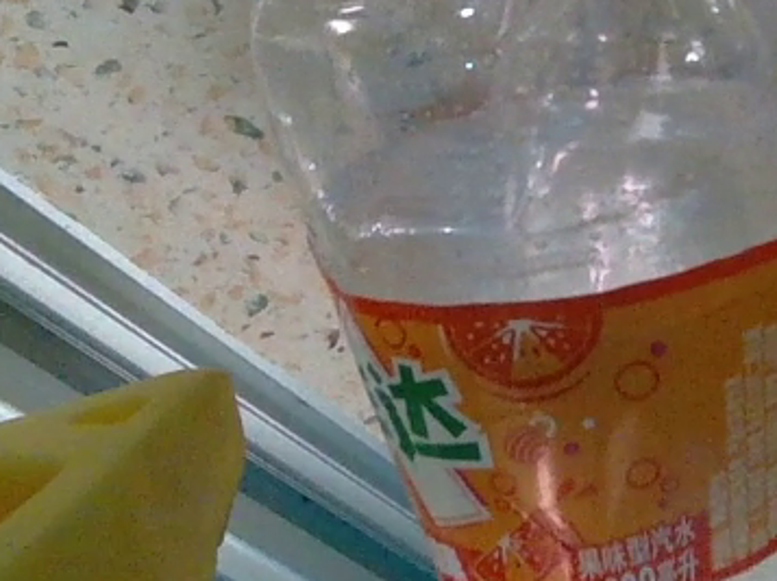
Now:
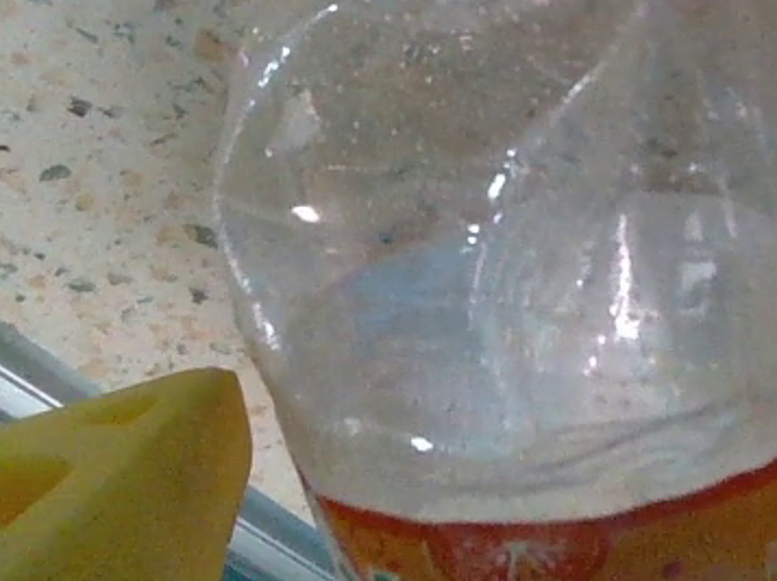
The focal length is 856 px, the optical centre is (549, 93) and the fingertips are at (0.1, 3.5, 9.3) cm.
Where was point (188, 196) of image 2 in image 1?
[226, 89]
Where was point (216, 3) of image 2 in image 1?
out of view
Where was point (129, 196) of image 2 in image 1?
[174, 89]
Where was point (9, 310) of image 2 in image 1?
[70, 200]
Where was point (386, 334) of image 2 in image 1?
[404, 142]
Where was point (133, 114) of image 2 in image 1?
[176, 9]
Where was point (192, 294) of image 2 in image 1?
[232, 184]
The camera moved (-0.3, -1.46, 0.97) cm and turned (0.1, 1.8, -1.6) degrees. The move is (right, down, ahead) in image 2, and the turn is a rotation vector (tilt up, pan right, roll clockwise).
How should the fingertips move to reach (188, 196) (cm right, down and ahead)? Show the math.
In image 1: (226, 89)
Lens distortion: small
Corrected for the turn = (226, 89) rotated by (-0.1, -1.8, 1.6) degrees = (195, 81)
Parallax in y = 81 - 196 = -115 px
Pixels from centre = 81 - 93 = -12 px
Depth = (focal length × move down - pixels from centre × move ahead) / parallax = (856 × (-1.46) - (-12) × 0.97) / (-115) = (-1249.76 - (-11.64)) / (-115) = -1238.12 / (-115) = 10.8 cm
Right of the camera = (x - centre x) × depth / focal length = (188 - 549) × 10.8 / 856 = -4.6 cm
Down from the camera = (y - centre y) × depth / focal length = (196 - 93) × 10.8 / 856 = 1.3 cm
Offset = (right, down, depth) - fingertips = (-4.6, 1.3, 10.8) - (0.1, 3.5, 9.3) = (-4.7, -2.2, 1.5) cm
Would the fingertips close on that exact spot? no
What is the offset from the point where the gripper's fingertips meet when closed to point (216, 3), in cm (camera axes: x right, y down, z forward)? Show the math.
In image 1: out of view, so can't triangulate
Estimated depth ≈ 9.4 cm
Right of the camera = (x - centre x) × depth / focal length = (216 - 549) × 9.4 / 856 = -3.7 cm
Down from the camera = (y - centre y) × depth / focal length = (3 - 93) × 9.4 / 856 = -1.0 cm
Offset = (right, down, depth) - fingertips = (-3.7, -1.0, 9.4) - (0.1, 3.5, 9.3) = (-3.8, -4.5, 0.1) cm
Would the fingertips close on that exact spot? no
